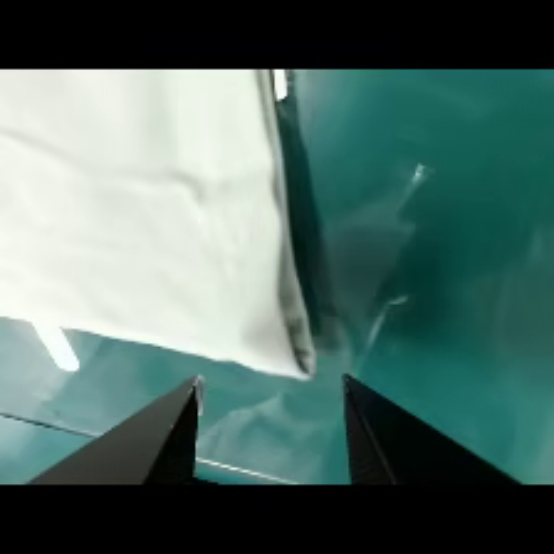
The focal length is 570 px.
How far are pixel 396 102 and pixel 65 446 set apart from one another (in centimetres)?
25.2

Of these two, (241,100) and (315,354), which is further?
(315,354)

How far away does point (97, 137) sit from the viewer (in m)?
0.152

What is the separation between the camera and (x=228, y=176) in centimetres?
14.7

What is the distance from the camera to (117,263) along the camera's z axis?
0.182 metres

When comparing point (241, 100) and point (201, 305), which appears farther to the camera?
point (201, 305)

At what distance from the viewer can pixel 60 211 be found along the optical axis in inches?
6.89

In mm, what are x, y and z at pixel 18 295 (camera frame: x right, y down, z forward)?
(-83, -5, 212)

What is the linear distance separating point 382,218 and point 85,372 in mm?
156

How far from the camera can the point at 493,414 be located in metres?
0.180

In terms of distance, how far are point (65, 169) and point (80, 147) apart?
0.010 meters

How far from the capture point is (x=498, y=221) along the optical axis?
0.136 m

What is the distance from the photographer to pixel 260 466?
0.829 feet

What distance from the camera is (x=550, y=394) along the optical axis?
0.167 metres

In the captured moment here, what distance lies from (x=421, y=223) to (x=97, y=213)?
3.67 inches

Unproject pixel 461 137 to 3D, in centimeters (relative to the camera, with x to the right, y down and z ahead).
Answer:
(4.9, -3.8, 12.6)

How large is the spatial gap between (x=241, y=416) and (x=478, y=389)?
0.094 meters

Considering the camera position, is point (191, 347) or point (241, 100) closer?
point (241, 100)

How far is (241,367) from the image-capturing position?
0.209 meters

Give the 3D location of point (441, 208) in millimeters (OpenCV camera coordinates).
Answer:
(49, -24, 139)

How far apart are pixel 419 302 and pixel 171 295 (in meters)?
0.077
